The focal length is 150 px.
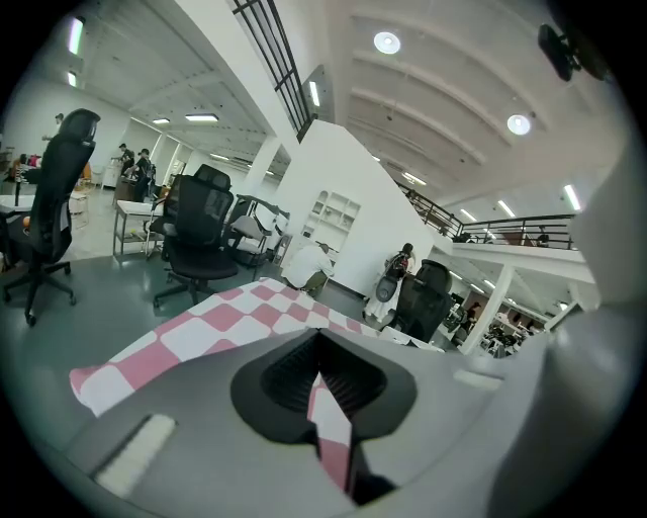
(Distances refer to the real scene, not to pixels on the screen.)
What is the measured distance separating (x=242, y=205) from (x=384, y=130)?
662.9 cm

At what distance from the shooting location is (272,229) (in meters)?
2.553

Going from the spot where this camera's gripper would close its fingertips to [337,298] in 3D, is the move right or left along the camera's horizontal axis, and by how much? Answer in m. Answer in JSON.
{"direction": "right", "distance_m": 0.321}

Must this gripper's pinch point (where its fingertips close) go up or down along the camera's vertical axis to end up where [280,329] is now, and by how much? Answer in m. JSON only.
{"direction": "down", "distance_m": 0.121}

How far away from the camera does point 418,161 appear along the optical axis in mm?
5669

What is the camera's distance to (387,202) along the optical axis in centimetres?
315.8

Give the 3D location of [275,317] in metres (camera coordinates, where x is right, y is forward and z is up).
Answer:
(-0.116, 0.375, -0.159)

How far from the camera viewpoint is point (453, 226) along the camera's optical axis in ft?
15.130

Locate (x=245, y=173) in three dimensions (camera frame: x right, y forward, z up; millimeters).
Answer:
(-3188, 5650, 3554)

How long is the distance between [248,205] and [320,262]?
140.3 centimetres

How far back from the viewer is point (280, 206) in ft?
11.080

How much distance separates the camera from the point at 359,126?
5.437 m

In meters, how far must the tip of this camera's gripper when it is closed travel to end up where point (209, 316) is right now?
0.288

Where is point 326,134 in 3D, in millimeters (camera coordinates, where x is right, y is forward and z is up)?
(152, 3154, 3025)

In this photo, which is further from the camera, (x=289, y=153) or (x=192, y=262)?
(x=289, y=153)

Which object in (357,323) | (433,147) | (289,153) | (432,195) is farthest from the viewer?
(432,195)

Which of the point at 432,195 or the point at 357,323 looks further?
the point at 432,195

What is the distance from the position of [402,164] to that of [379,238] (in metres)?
6.000

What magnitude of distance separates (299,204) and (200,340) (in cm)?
339.2

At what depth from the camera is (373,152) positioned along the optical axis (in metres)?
6.641

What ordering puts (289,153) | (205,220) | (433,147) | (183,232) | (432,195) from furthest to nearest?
(432,195) > (433,147) > (289,153) > (205,220) > (183,232)

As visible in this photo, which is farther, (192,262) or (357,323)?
(192,262)

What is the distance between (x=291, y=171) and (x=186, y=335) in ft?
12.633

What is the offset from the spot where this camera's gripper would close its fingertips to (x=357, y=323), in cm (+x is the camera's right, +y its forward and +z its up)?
(13.8, 44.7, -20.7)

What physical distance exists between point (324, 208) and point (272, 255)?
1467 mm

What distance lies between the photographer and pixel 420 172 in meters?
6.263

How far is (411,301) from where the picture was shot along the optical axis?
99.6 cm
